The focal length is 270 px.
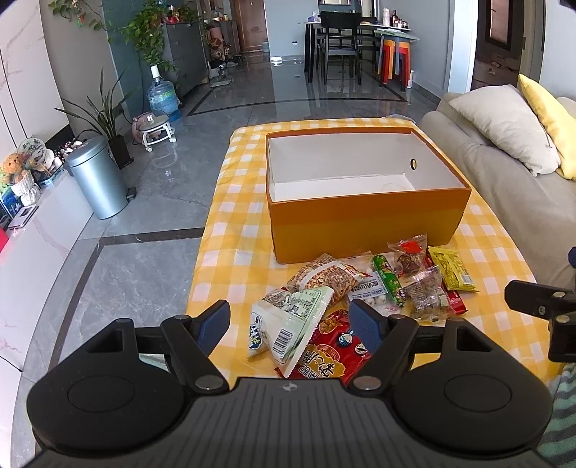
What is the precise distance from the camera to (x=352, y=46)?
8.251 feet

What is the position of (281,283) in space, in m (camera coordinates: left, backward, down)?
(0.012, -0.374, 0.060)

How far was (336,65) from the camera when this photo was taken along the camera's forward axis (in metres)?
3.134

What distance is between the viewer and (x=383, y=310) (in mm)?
325

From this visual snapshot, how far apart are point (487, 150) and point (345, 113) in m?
1.436

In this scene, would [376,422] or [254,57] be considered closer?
[376,422]

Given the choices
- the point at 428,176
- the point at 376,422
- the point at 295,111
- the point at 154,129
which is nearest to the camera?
the point at 376,422

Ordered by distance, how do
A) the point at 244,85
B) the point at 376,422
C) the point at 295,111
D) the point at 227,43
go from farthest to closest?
1. the point at 227,43
2. the point at 244,85
3. the point at 295,111
4. the point at 376,422

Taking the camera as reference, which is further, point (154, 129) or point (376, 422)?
point (154, 129)

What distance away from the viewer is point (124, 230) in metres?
1.111

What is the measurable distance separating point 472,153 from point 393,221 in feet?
1.974

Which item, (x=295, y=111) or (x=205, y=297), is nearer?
(x=205, y=297)

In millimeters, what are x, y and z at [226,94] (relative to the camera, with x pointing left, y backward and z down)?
(689, -2568, -1599)

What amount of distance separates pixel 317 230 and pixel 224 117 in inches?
78.36

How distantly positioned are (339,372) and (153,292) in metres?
0.815

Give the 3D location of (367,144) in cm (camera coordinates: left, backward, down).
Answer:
(-15.0, -48.4, -18.8)

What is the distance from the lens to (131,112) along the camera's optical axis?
1918mm

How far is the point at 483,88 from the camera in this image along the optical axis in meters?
0.668

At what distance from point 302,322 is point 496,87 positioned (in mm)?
1082

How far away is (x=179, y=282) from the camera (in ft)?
2.907

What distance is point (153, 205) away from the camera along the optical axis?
1216 mm

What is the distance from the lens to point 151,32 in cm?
167.2

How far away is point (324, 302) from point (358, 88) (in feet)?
9.045
